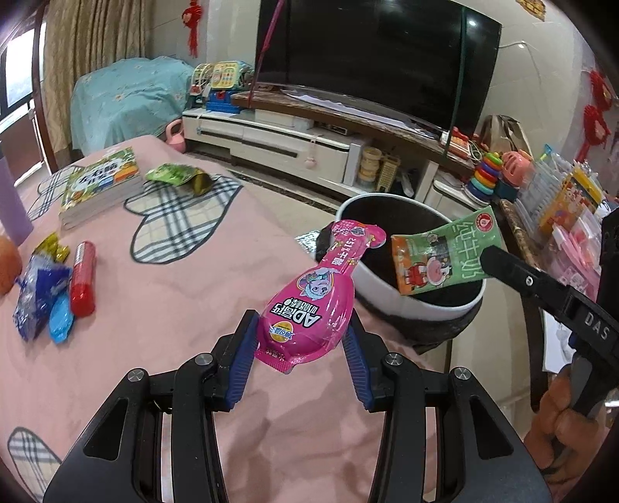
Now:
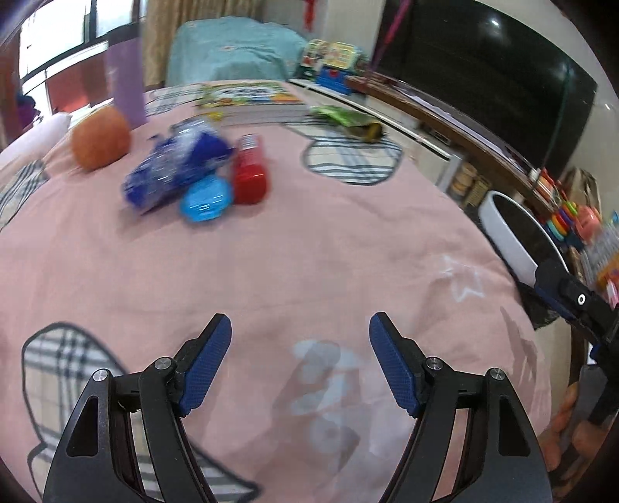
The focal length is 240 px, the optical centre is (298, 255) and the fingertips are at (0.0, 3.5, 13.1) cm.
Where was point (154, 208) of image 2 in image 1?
[38, 333]
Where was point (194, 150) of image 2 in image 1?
[36, 288]
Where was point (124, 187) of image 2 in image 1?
[15, 323]
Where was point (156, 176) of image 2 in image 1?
[23, 316]
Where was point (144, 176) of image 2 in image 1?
[19, 316]
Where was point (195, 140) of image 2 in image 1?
[35, 280]
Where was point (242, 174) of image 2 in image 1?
[72, 296]
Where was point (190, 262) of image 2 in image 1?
[60, 375]
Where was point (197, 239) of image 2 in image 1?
[61, 357]
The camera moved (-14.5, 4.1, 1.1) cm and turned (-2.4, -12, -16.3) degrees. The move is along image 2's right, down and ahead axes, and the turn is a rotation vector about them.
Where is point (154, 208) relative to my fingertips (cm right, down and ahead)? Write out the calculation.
In image 1: (38, 333)
Lens distortion: too large to triangulate
Depth ≈ 18.5 cm
Right of the camera ≈ -12.9 cm
Down from the camera ≈ -4.2 cm
Offset = (right, down, depth) - fingertips = (-12.9, -4.2, 18.5) - (0.0, 3.5, 13.1) = (-12.9, -7.7, 5.4) cm
If I closed now, would that point be between the fingertips? no
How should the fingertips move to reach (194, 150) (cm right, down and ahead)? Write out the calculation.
In image 1: (36, 288)
Lens distortion: too large to triangulate
Depth ≈ 16.9 cm
Right of the camera ≈ -8.5 cm
Down from the camera ≈ -8.6 cm
Offset = (right, down, depth) - fingertips = (-8.5, -8.6, 16.9) - (0.0, 3.5, 13.1) = (-8.5, -12.1, 3.8) cm
If I closed now, would that point be between the fingertips? no
